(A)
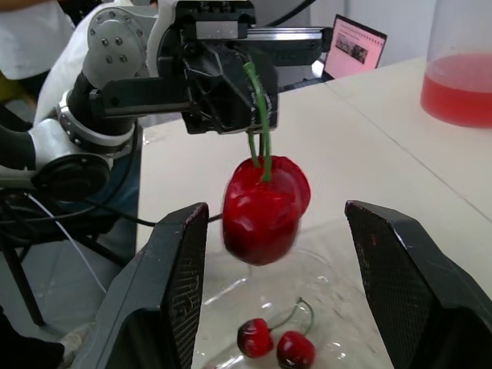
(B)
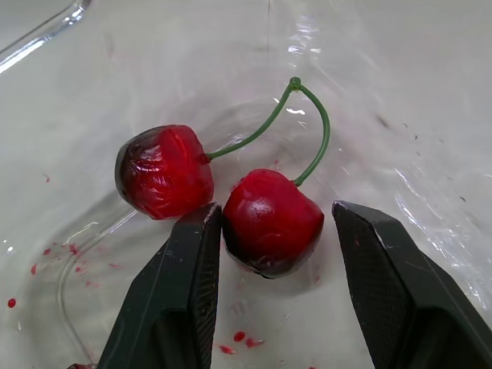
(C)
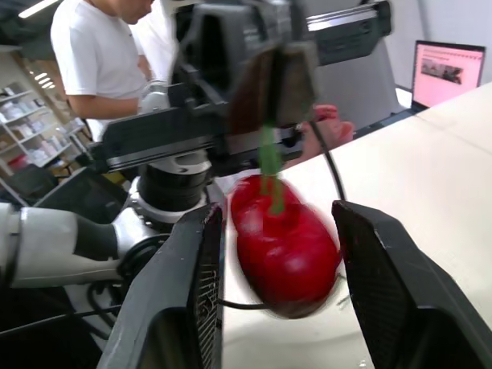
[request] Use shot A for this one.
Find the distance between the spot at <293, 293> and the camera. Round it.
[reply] about 30 cm
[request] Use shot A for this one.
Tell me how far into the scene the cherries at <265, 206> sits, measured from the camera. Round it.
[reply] about 9 cm
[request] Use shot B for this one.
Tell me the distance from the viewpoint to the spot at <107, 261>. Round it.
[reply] about 11 cm
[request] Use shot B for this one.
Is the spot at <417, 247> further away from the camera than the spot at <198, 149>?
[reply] nope
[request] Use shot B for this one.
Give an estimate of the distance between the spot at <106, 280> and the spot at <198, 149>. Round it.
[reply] about 6 cm
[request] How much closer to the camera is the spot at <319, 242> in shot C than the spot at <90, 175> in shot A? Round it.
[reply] 21 cm
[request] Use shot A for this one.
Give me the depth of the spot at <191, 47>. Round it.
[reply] about 13 cm
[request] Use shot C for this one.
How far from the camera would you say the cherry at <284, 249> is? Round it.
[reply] about 8 cm
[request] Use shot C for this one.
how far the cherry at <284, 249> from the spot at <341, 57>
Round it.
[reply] about 8 cm
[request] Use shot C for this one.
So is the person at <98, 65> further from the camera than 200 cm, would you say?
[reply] nope
